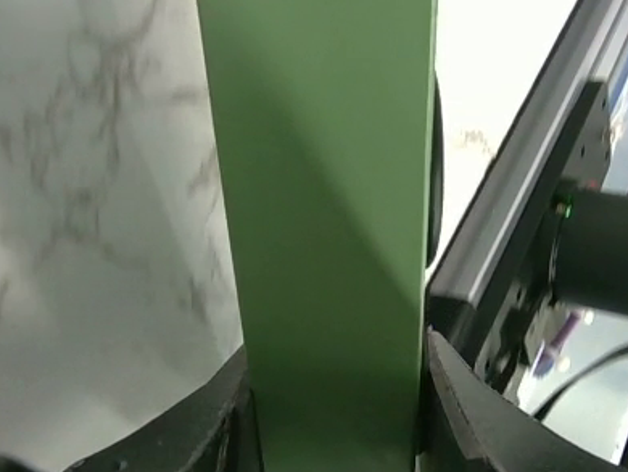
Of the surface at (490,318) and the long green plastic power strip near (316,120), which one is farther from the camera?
The surface at (490,318)
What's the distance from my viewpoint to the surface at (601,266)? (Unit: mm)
Roughly 294mm
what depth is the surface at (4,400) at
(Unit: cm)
Roughly 11.4cm
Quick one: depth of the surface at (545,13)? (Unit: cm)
Roughly 29.0cm
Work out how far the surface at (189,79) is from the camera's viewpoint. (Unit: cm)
Roughly 13.5cm
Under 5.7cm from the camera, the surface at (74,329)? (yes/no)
No
